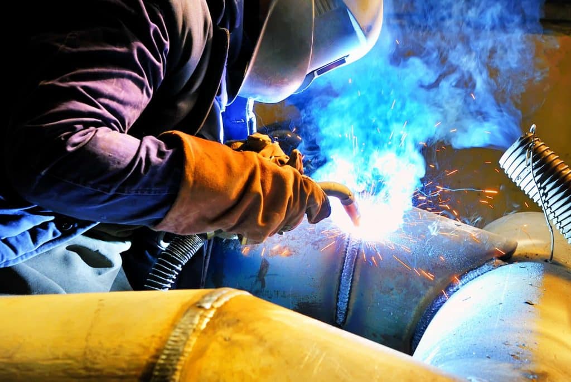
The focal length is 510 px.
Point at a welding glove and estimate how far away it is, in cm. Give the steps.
Location: (239, 193)
Edge pixels: (181, 183), (330, 208)
Span in pixels = sqrt((330 - 181)**2 + (208 - 183)**2) = 151 px
Physical span ~ 25.0 cm
Distance = focal length * physical span / span in pixels = 510 * 25.0 / 151 = 84.4 cm
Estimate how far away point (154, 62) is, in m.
0.772
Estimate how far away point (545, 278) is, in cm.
103.2
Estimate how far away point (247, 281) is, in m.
1.168
